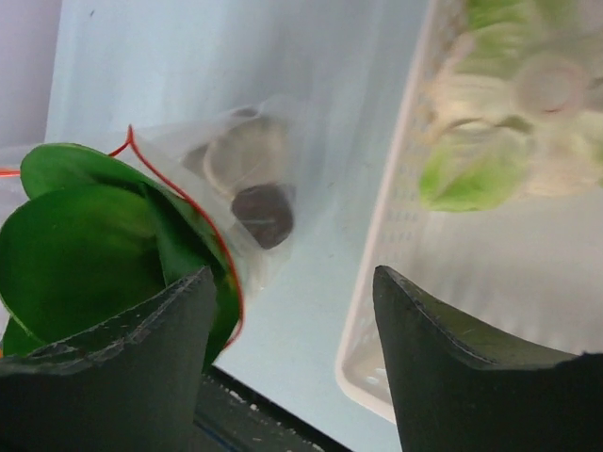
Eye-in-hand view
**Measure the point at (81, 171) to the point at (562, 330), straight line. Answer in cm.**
29.7 cm

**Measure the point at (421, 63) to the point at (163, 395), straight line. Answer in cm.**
22.4 cm

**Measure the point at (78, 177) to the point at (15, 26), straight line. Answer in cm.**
62.0 cm

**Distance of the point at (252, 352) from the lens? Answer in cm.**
41.2 cm

